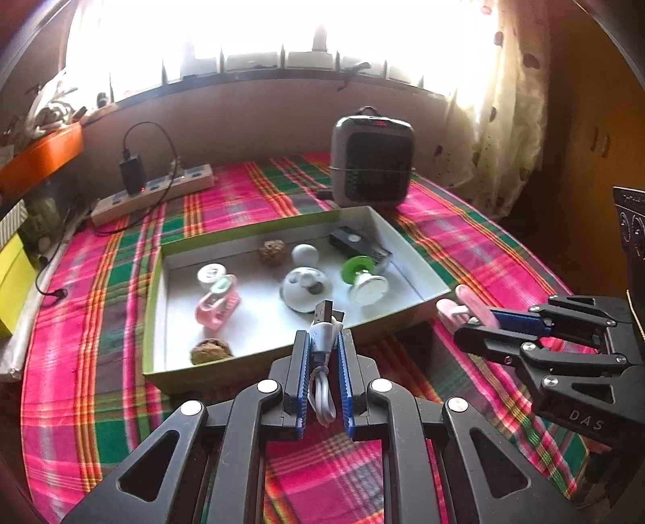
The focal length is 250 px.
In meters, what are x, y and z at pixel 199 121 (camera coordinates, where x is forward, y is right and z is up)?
(0.426, -0.272, 0.339)

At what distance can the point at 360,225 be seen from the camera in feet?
0.974

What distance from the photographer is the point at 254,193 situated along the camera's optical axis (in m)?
0.378

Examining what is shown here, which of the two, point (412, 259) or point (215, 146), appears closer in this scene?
point (412, 259)

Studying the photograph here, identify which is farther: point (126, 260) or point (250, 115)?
point (250, 115)

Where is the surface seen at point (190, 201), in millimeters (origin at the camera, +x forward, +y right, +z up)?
(358, -218, 120)

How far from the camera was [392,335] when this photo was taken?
0.654 feet

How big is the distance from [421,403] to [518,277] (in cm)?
30.9

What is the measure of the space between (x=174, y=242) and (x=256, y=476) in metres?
0.234

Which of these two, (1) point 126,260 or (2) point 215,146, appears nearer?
(1) point 126,260

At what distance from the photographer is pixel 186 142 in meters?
0.442

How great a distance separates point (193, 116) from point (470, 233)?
0.593 metres

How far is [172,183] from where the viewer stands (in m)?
0.365

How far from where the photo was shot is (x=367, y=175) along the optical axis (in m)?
0.311

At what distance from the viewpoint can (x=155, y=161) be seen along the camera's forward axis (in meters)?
0.430

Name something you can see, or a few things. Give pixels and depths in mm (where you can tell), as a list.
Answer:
- grey fan heater [371, 163]: 300 mm
- white USB cable [322, 330]
- power strip [155, 193]: 347 mm
- shallow green-rimmed box [282, 227]: 259 mm

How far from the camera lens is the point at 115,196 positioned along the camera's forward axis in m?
0.342

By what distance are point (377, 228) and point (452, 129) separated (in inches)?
26.26
